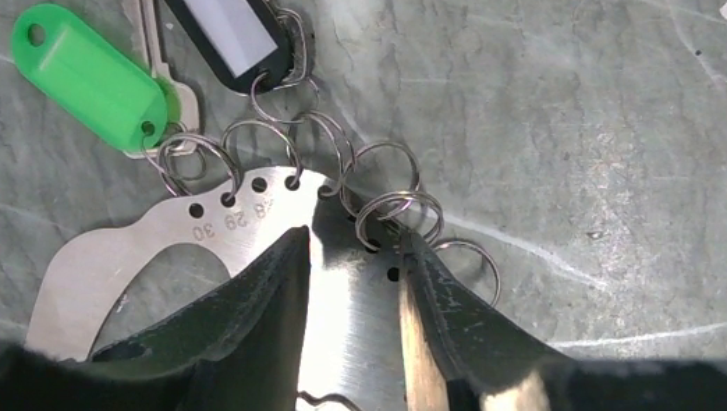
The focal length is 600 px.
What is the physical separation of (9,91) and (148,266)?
0.201ft

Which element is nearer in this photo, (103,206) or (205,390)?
(205,390)

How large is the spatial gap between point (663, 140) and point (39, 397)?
0.524ft

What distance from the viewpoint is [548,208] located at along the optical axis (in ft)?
0.54

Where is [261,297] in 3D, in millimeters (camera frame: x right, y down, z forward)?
(-17, 15, 99)

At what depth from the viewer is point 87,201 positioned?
0.561 ft

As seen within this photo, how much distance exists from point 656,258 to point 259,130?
4.55 inches

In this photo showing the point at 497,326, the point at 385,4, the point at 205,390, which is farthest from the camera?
the point at 385,4

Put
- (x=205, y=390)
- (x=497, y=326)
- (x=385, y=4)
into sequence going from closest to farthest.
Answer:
(x=205, y=390), (x=497, y=326), (x=385, y=4)

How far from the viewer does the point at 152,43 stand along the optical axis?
158mm

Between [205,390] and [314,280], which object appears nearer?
[205,390]

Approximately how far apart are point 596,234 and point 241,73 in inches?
4.17

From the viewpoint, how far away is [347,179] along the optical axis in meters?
0.17

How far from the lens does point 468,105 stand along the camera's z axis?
6.24 inches

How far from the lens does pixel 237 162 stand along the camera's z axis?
0.542 feet

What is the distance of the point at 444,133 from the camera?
0.16m

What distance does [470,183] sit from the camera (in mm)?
164

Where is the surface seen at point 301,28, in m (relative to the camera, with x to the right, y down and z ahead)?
(-0.016, -0.046, 0.154)

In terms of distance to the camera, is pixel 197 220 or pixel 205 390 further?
pixel 197 220

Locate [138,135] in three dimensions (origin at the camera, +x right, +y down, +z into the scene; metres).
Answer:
(-0.060, -0.019, 0.160)

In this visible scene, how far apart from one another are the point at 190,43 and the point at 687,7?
13.0 centimetres

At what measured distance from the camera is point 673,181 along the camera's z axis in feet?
0.53
